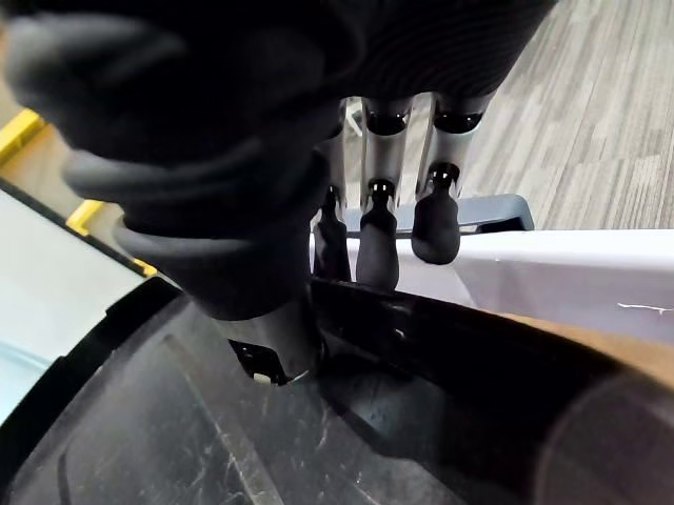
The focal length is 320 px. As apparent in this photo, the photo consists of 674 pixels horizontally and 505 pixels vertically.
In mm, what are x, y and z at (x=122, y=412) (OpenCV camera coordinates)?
(-101, 73, 158)

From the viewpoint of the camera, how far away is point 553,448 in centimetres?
7.6

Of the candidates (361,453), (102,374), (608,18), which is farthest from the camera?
(608,18)

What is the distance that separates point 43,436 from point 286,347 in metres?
0.228

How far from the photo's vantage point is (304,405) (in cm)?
10.2

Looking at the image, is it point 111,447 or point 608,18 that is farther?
point 608,18

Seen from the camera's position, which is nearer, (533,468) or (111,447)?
(533,468)

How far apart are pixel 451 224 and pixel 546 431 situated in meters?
0.073

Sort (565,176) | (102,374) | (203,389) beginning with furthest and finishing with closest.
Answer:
(565,176), (102,374), (203,389)

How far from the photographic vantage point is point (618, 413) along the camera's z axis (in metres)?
0.074

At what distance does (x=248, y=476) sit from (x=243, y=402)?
0.024 meters

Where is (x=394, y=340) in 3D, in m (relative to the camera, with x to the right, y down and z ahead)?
(0.021, 0.024, 0.103)

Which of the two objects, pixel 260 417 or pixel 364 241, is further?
pixel 364 241

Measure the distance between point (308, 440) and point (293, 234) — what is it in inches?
2.57

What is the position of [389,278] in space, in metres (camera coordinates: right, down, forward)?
(0.026, 0.006, 0.138)

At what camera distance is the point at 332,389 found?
0.102 meters

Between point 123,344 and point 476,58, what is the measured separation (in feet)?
0.835

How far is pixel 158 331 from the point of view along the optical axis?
0.201 meters

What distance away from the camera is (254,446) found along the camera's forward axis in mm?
102

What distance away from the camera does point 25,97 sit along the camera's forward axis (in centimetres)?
4.6

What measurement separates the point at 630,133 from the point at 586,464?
0.991m

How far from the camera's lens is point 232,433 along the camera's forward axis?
110 millimetres

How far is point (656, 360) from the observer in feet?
0.262
